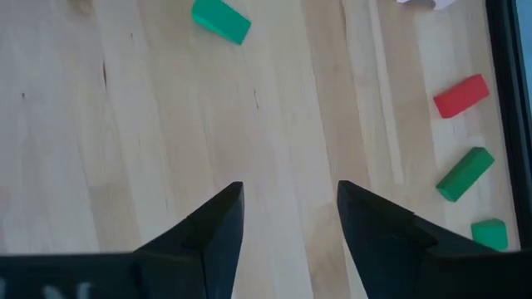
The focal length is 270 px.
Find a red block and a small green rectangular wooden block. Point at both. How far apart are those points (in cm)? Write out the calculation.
Red block: at (470, 91), depth ≈ 33.2 cm
Small green rectangular wooden block: at (488, 229), depth ≈ 34.4 cm
Gap across the image ≈ 17.8 cm
Depth gap = 34.4 - 33.2 = 1.2 cm
Distance = sqrt(gap across the image^2 + depth gap^2) = sqrt(17.8^2 + 1.2^2) = 17.8 cm
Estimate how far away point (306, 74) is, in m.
0.327
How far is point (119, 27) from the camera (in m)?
0.305
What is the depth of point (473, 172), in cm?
33.6
